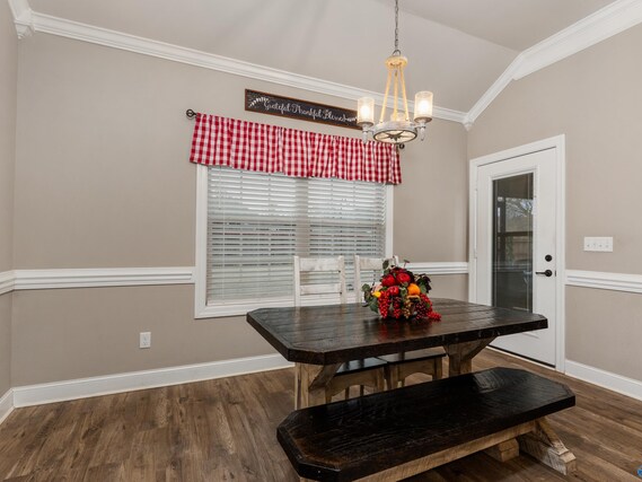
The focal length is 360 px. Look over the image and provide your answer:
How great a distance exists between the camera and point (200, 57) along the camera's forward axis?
3014 millimetres

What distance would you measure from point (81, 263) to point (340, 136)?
250 centimetres

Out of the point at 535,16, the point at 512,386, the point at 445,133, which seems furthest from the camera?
the point at 445,133

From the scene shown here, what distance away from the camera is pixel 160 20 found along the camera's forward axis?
274 cm

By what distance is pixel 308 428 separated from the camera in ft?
4.85

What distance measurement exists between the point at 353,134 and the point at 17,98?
2722 mm

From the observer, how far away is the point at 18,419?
2.34 metres

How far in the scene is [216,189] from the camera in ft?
10.4

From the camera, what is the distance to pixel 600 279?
9.59ft

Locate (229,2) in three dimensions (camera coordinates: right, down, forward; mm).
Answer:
(-687, -1790, 2717)

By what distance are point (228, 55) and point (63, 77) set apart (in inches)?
48.4

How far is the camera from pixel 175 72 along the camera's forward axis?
2965mm

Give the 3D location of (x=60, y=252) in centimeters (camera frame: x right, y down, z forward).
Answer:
(-189, 8, 263)

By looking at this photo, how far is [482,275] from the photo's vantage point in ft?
13.3

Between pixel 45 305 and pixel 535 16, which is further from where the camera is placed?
pixel 535 16

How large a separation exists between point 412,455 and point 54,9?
11.4ft

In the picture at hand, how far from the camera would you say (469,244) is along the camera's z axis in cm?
423

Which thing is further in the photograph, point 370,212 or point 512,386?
point 370,212

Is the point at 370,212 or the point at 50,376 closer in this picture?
the point at 50,376

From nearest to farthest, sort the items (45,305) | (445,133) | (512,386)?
1. (512,386)
2. (45,305)
3. (445,133)

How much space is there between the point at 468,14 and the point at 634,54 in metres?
1.29

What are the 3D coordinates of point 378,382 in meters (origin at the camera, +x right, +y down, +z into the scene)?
(0.35, 0.85, 2.16)

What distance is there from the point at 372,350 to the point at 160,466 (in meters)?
1.30
